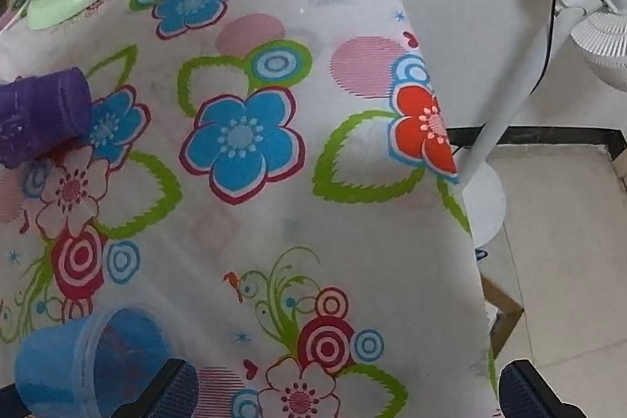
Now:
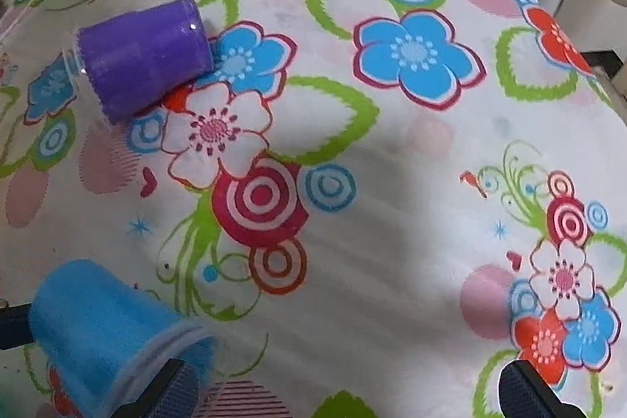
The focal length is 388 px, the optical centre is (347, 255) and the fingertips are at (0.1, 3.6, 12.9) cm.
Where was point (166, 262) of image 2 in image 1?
[20, 290]
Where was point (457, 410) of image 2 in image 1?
out of view
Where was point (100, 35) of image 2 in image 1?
[2, 98]
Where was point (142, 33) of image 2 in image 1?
[30, 102]
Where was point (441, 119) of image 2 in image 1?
[230, 213]
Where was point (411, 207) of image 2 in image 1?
[172, 295]
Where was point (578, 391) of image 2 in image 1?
out of view
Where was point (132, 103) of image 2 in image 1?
[21, 157]
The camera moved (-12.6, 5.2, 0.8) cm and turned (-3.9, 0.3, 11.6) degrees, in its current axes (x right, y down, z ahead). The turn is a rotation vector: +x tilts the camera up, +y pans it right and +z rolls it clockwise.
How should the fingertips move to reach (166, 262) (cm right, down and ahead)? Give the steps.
In image 1: (20, 290)
Lens distortion: too large to triangulate
Estimated depth ≈ 19.3 cm
Right of the camera ≈ -9.8 cm
Down from the camera ≈ 0.4 cm
Offset = (right, down, depth) − fingertips = (-9.8, 0.4, 19.3) − (0.1, 3.6, 12.9) = (-9.9, -3.2, 6.4) cm
Between the fingers? no
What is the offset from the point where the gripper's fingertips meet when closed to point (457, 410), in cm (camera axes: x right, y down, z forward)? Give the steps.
In image 1: out of view, so can't triangulate
Estimated depth ≈ 17.1 cm
Right of the camera ≈ 5.3 cm
Down from the camera ≈ 7.5 cm
Offset = (right, down, depth) − fingertips = (5.3, 7.5, 17.1) − (0.1, 3.6, 12.9) = (5.2, 3.9, 4.2) cm
Between the fingers? no
